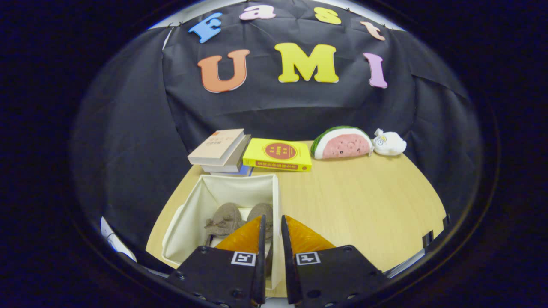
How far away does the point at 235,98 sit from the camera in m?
0.712

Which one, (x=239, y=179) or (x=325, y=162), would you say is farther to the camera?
(x=325, y=162)

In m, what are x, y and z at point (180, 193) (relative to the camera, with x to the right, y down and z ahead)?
(-0.384, 0.170, 0.420)

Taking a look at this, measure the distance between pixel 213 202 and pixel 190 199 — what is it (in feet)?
0.308

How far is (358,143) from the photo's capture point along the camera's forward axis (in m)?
0.531

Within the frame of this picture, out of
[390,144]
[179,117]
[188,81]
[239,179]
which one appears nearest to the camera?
[239,179]

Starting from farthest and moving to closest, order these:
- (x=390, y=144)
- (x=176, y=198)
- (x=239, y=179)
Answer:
(x=390, y=144) > (x=176, y=198) > (x=239, y=179)

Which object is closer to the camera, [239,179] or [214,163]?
[239,179]

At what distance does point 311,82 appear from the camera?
0.650m

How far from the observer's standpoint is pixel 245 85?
2.201ft

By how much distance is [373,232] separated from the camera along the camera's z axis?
0.246 m

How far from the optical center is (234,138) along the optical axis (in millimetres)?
571

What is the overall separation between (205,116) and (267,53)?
58.4cm

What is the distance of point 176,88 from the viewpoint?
2.010 feet

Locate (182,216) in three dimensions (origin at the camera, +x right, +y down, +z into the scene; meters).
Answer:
(-0.188, 0.137, 0.196)

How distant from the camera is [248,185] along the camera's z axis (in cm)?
29.5

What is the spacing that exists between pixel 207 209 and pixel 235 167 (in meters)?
0.216

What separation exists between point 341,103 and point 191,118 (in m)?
0.960

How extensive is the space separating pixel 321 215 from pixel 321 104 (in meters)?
0.666

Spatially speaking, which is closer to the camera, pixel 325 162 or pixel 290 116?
pixel 325 162

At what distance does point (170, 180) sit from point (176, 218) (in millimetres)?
755

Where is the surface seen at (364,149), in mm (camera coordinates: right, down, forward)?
(396, -33, 546)

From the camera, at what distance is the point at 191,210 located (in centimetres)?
23.0
